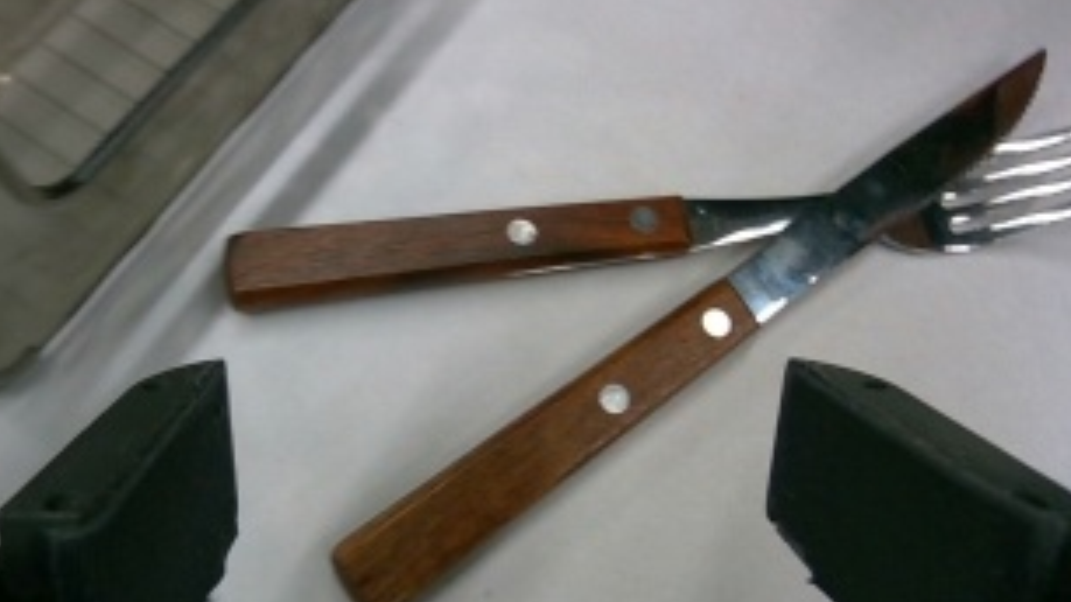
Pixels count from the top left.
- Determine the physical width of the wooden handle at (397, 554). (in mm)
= 15
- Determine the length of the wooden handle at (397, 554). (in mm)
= 97
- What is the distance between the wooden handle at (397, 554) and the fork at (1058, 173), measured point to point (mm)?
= 183
